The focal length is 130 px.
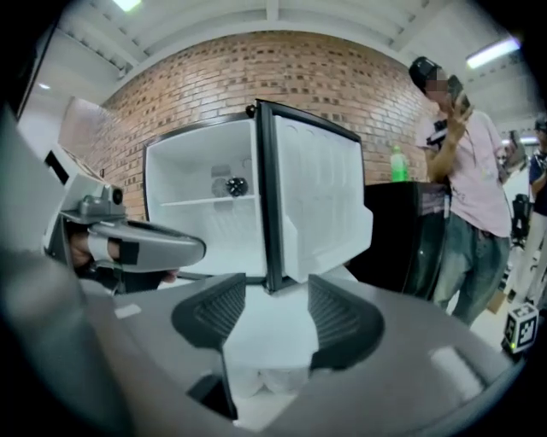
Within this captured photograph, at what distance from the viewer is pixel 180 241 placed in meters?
0.091

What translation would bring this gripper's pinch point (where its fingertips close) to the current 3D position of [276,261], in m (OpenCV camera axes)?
(0.009, 0.056, 0.183)

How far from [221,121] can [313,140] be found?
0.816ft

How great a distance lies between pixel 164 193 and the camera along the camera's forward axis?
374 millimetres

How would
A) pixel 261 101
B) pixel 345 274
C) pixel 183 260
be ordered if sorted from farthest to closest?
pixel 345 274 → pixel 261 101 → pixel 183 260

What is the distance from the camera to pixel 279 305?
27.7cm

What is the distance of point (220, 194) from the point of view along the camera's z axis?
0.508 meters

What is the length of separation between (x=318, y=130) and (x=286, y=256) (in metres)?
0.350

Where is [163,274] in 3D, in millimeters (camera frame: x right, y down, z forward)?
(-129, 69, 113)

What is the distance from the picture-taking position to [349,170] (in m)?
0.390

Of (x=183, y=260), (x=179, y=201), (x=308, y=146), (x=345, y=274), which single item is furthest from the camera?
(x=179, y=201)

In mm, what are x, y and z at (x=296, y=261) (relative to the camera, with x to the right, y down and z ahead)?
(45, 103, 272)

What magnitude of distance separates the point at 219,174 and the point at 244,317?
51.1 cm

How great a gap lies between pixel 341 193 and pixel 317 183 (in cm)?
11.0

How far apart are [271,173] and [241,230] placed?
1.154 feet

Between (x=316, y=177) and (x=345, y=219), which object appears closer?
(x=316, y=177)

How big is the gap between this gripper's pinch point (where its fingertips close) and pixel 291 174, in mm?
228

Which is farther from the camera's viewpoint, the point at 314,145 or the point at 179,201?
the point at 179,201

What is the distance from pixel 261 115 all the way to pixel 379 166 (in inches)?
32.94

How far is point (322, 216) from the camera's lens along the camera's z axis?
1.155ft

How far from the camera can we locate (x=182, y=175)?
469 mm

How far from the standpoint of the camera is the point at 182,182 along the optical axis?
1.550ft

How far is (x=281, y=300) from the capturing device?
0.292m

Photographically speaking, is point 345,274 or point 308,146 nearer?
point 308,146

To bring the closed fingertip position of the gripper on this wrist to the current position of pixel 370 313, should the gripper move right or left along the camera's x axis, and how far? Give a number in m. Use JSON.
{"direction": "right", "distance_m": 0.058}

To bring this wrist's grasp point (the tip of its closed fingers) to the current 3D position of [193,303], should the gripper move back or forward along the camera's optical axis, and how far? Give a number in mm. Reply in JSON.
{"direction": "back", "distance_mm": 53}

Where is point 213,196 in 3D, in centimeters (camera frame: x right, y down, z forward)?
(-26.8, -7.7, 51.9)
